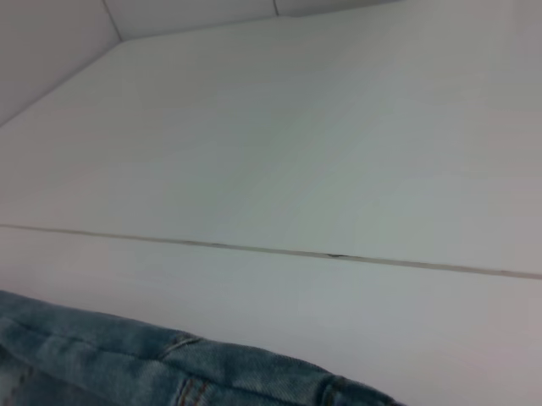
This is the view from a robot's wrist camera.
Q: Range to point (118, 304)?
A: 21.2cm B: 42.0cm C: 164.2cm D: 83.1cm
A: B: 42.0cm
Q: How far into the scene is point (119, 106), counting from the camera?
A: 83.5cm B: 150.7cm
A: A: 83.5cm
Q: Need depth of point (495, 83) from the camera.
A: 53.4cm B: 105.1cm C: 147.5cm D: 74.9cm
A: A: 53.4cm
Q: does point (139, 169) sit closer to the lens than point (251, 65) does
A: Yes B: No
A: A: Yes
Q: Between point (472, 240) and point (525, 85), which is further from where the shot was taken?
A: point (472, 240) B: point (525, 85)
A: B: point (525, 85)
